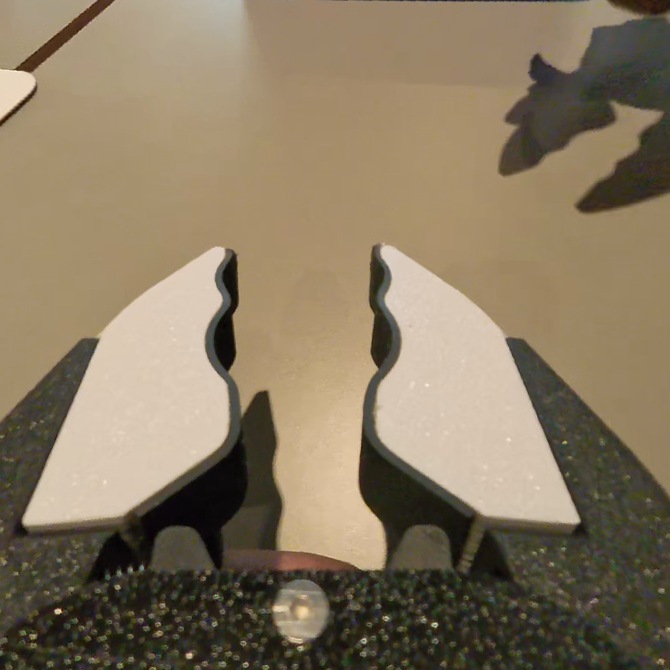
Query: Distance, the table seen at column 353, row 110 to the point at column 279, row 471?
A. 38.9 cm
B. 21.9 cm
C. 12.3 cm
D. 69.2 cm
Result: B
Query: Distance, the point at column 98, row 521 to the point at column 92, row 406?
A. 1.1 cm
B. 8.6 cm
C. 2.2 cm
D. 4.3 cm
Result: C
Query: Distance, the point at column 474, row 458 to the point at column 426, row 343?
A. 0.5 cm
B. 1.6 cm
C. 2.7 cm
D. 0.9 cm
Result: C
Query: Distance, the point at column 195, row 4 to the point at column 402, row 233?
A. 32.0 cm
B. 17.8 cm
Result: A
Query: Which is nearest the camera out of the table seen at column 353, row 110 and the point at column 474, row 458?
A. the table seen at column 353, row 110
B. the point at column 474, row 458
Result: B
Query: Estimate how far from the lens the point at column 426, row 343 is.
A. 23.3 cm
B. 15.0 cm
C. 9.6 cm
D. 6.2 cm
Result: C
